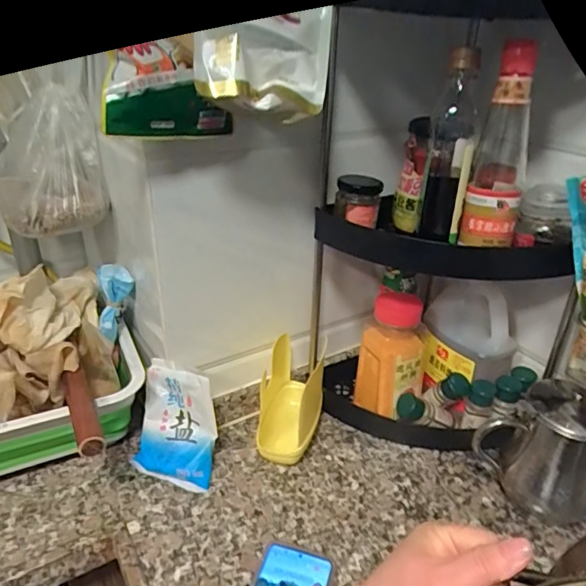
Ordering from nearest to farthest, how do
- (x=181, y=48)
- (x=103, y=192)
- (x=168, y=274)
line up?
(x=181, y=48), (x=168, y=274), (x=103, y=192)

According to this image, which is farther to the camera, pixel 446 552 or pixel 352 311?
pixel 352 311

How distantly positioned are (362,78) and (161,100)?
0.980 feet

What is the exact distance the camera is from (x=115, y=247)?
1.02 meters

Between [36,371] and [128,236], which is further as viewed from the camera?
[128,236]

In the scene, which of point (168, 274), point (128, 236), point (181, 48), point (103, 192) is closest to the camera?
point (181, 48)

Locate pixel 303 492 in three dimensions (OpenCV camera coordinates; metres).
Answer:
(0.013, 0.260, 0.653)

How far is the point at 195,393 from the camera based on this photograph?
2.202 feet

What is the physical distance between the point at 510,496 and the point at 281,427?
0.34 meters

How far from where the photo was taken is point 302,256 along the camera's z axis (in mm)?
709

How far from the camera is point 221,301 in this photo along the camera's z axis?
2.254ft

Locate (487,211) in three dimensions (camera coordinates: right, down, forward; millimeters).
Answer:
(225, -94, 579)

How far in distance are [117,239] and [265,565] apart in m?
0.67

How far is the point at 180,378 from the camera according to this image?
676 millimetres

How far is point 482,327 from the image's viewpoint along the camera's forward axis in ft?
2.37

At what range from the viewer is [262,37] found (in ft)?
1.66

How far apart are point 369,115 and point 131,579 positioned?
66.3 centimetres

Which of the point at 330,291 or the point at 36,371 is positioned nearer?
the point at 36,371

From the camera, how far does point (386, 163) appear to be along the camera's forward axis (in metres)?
0.77

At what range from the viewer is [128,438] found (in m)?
0.73

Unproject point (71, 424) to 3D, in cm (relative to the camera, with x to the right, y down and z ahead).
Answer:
(-27.8, 16.6, 62.9)

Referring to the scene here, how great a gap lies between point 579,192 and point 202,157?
41.0 centimetres

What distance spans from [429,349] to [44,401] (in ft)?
1.80
